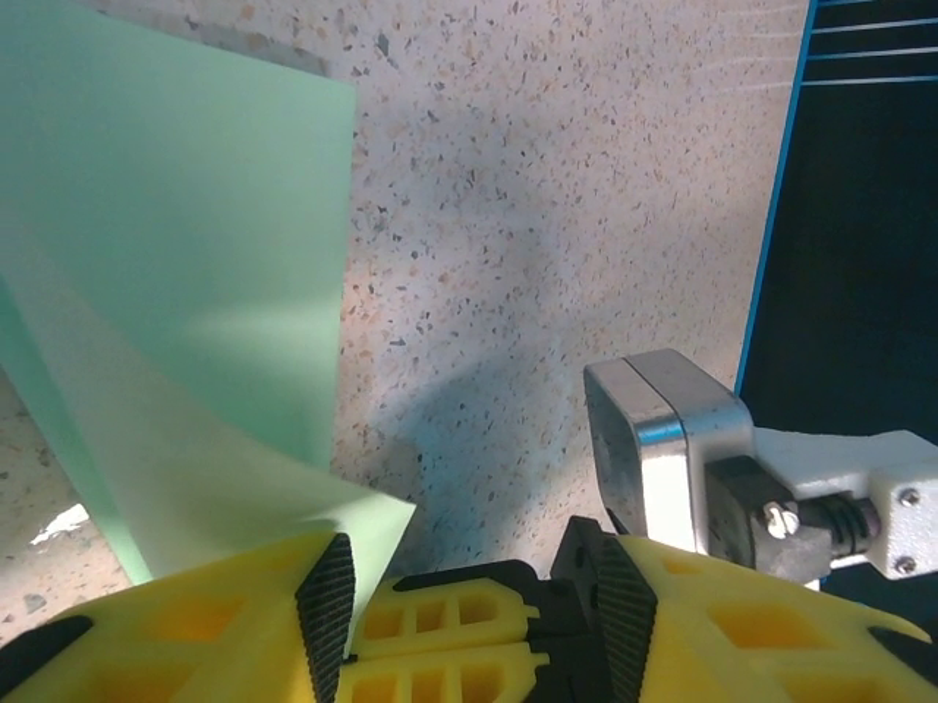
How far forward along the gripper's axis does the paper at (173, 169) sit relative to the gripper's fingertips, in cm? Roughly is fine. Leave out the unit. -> 3
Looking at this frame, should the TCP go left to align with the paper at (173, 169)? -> Yes
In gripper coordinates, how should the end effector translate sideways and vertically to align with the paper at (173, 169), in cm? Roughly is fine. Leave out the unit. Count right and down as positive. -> (-5, -6)
